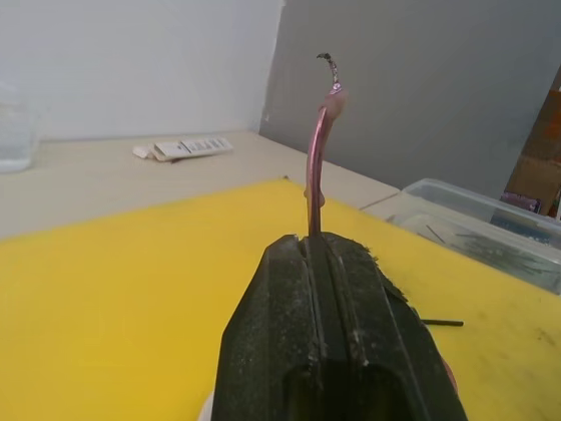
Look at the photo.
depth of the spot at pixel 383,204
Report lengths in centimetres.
60.4cm.
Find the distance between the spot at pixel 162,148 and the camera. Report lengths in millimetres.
625mm.
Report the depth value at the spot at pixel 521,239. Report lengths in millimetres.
446mm.
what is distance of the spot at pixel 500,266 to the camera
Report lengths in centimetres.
44.7cm.
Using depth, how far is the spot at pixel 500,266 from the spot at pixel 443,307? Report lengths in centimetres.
15.2cm.
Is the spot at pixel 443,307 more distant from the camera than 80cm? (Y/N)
N.
